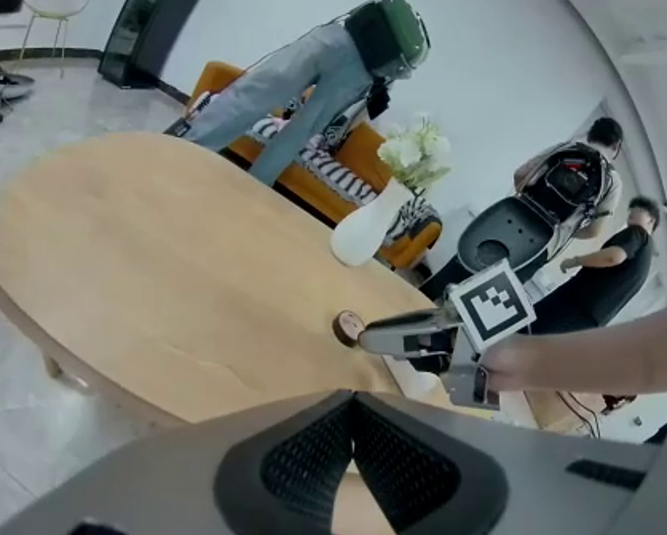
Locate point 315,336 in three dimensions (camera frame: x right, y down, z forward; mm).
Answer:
(-26, 96, 331)

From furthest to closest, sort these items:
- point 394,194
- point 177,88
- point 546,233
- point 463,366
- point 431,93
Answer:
point 177,88, point 431,93, point 546,233, point 394,194, point 463,366

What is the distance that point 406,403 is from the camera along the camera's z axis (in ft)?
0.295

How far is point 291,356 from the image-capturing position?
0.935 ft

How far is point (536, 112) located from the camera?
54.25 inches

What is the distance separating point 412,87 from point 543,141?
3.929 ft

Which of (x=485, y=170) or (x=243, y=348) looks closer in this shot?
(x=243, y=348)

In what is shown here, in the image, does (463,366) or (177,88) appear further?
(177,88)

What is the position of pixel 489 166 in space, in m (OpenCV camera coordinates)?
(1.255, -0.842, 1.681)

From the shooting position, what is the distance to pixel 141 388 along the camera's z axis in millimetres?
167

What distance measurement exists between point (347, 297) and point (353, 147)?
144.8cm

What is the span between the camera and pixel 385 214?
468mm

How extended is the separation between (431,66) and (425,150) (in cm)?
169.2

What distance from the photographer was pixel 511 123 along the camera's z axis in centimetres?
147.6

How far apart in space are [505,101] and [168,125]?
2.447 m

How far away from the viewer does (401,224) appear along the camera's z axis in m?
1.468

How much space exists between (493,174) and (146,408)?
7.619 feet

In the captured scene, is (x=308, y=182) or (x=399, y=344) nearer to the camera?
(x=399, y=344)

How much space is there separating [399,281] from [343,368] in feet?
1.216

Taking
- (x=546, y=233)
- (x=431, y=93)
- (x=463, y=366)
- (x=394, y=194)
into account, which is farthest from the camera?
(x=431, y=93)

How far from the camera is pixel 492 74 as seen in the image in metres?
1.315

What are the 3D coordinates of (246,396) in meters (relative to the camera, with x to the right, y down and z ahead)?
(-0.089, 0.129, 0.220)

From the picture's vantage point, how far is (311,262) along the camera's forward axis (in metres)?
0.452
